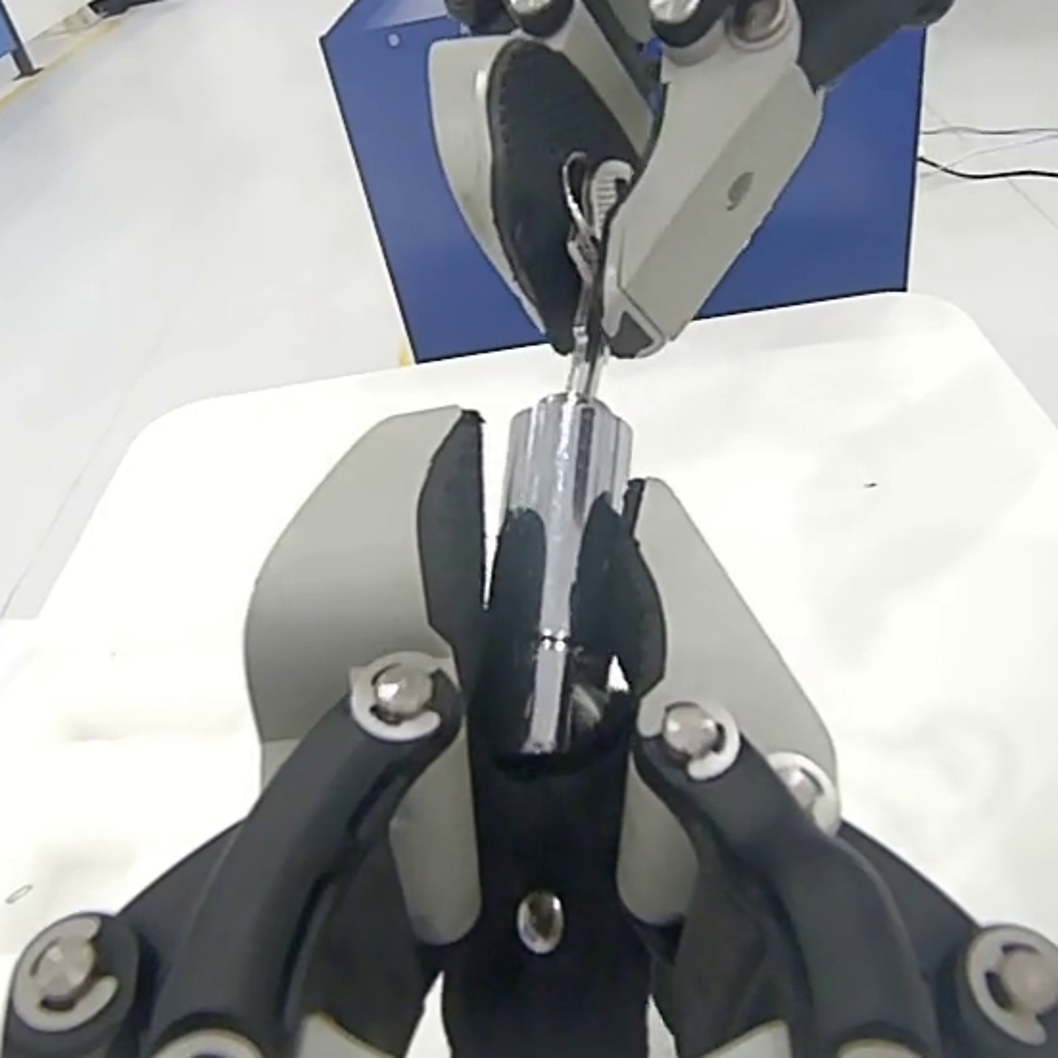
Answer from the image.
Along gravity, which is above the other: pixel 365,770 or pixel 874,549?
Pixel 365,770.
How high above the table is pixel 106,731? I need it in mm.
26 millimetres.
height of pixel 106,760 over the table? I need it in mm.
26 millimetres.
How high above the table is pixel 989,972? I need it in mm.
258 millimetres.
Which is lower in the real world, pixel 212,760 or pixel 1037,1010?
Pixel 212,760.
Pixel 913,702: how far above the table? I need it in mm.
0 millimetres.
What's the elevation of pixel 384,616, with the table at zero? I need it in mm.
271 millimetres.
